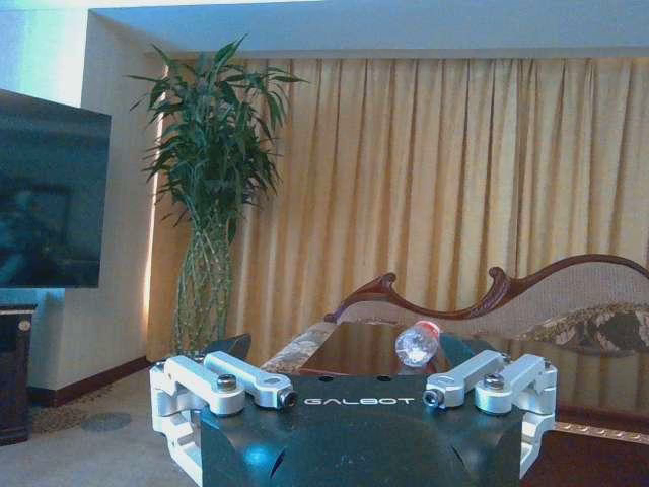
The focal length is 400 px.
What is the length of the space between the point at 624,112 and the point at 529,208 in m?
0.835

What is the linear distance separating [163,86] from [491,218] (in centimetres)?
216.0

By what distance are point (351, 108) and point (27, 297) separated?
2.300m

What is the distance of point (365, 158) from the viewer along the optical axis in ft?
9.099

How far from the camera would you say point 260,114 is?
289.0 centimetres

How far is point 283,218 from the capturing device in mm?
2856

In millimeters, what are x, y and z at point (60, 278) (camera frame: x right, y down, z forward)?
(-1362, 154, 2020)

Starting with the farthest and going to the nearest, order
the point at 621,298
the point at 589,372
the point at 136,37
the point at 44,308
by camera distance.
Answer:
the point at 136,37 → the point at 44,308 → the point at 621,298 → the point at 589,372

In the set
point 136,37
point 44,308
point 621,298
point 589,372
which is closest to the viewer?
point 589,372

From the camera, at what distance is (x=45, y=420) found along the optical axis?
6.810 ft

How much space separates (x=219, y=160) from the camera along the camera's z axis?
2.140 m

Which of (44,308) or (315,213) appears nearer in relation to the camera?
(44,308)

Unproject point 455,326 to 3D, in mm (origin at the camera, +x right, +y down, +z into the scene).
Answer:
(670, 404, 2072)

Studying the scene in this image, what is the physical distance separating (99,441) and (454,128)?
8.957 ft

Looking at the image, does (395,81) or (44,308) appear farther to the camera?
(395,81)

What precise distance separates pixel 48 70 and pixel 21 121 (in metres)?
0.604

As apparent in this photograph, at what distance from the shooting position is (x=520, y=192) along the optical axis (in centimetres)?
259.9

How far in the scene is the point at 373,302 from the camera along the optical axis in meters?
2.171

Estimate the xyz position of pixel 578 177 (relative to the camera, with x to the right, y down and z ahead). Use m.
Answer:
(1.620, -0.460, 2.554)

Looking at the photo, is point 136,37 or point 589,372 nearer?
point 589,372

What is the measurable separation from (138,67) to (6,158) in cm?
120.0

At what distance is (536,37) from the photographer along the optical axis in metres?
2.277

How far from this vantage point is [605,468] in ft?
1.835
